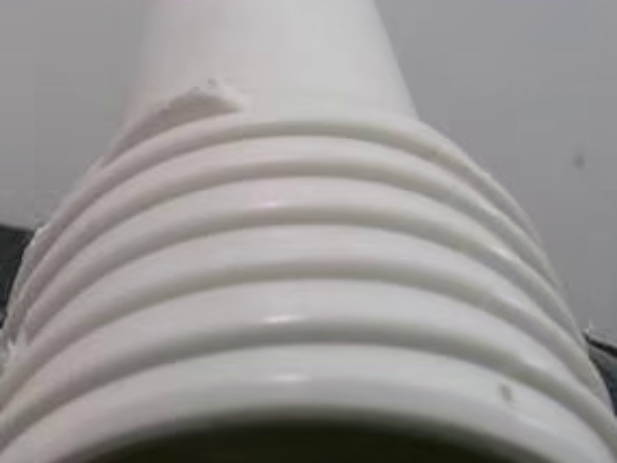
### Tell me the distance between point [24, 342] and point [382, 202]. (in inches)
1.1 inches

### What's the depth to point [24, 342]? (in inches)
2.5 inches

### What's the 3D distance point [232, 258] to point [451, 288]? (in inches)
0.6 inches

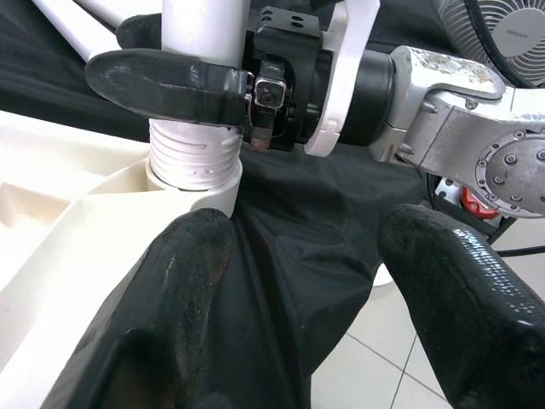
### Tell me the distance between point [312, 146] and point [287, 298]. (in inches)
3.2 inches

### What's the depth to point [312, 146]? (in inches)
5.9 inches

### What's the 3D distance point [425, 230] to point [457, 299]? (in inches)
0.7 inches

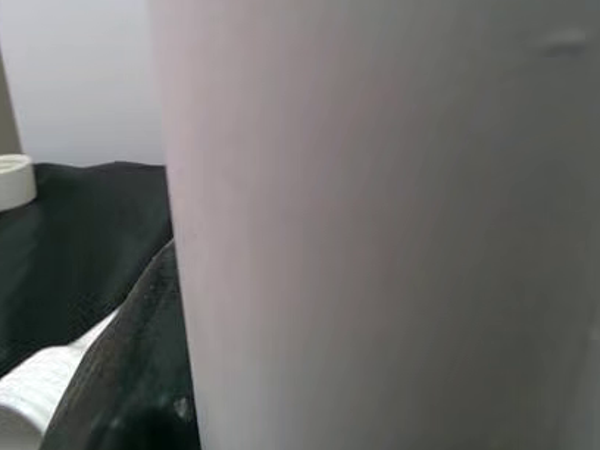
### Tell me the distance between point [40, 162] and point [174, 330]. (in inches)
24.5 inches

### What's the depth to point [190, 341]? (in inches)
2.5 inches

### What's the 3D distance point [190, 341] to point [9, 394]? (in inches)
7.3 inches

